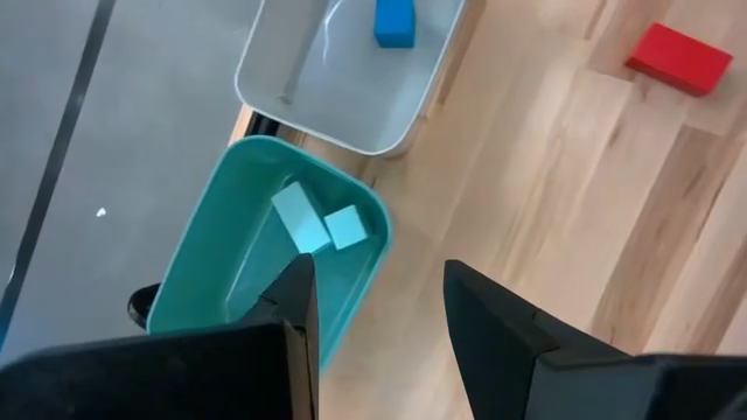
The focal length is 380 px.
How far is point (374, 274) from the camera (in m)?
0.311
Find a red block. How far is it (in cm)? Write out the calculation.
Position in the image: (670, 57)
Edge pixels: (640, 43), (719, 78)
Apparent size = sqrt((719 - 640)^2 + (78 - 43)^2) = 86 px
Physical size: about 6.0 cm
Distance = focal length * physical size / apparent size = 380 * 6.0 / 86 = 26.5 cm
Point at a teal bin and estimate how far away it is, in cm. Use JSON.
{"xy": [237, 249], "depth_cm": 35.5}
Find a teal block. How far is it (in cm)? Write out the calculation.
Position in the image: (346, 228)
Edge pixels: (338, 211), (352, 244)
Apparent size = sqrt((352 - 338)^2 + (244 - 211)^2) = 36 px
Physical size: about 3.0 cm
Distance = focal length * physical size / apparent size = 380 * 3.0 / 36 = 31.7 cm
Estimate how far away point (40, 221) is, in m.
1.550
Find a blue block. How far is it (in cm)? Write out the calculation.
Position in the image: (390, 22)
Edge pixels: (375, 23), (414, 23)
Apparent size = 414 - 375 = 39 px
Physical size: about 3.3 cm
Distance = focal length * physical size / apparent size = 380 * 3.3 / 39 = 32.2 cm
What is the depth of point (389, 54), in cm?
33.4
